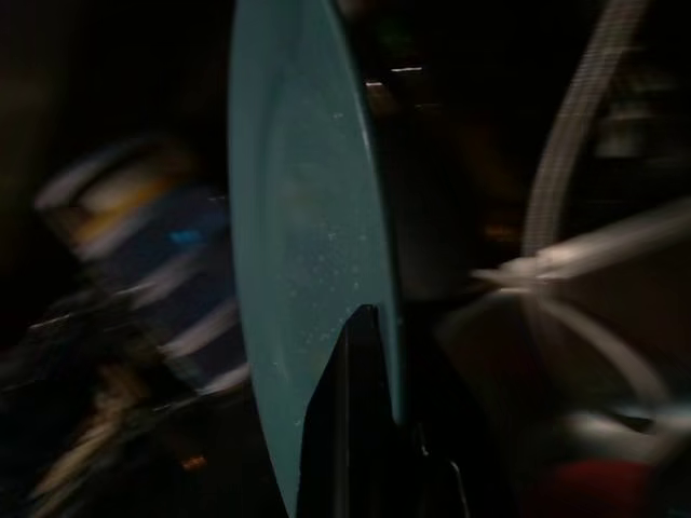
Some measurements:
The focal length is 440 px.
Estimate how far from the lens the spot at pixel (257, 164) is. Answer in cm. Looks like 19.4 centimeters.
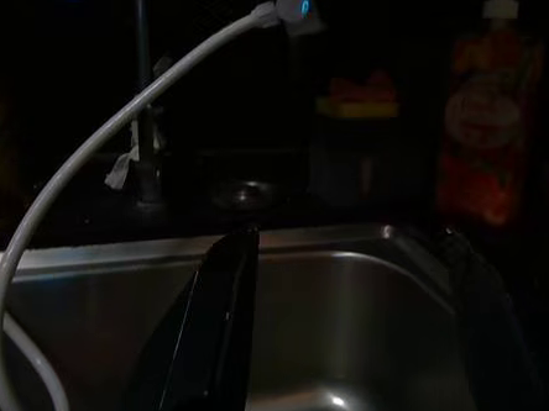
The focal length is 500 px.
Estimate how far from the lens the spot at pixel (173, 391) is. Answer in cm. Looks like 6.9 centimeters.
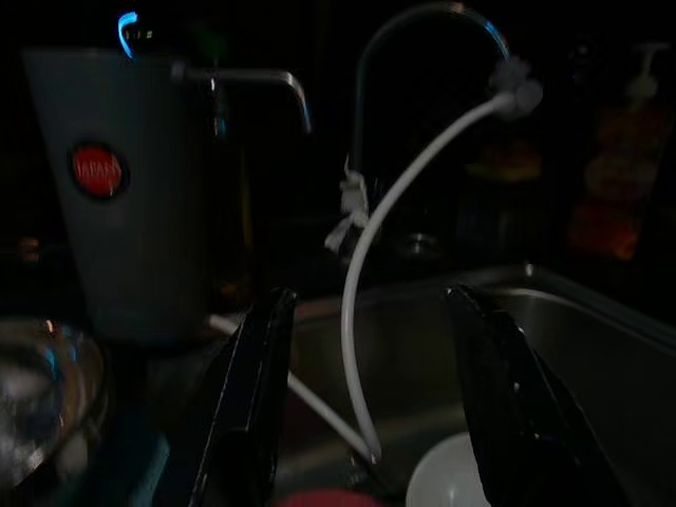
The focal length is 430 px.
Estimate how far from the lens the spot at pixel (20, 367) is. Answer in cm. Looks like 24.3 centimeters.
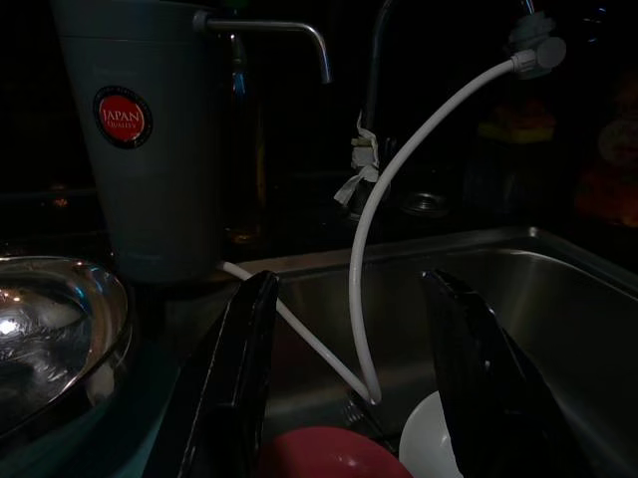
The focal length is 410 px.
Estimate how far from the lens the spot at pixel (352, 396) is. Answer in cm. Looks like 51.7 centimeters.
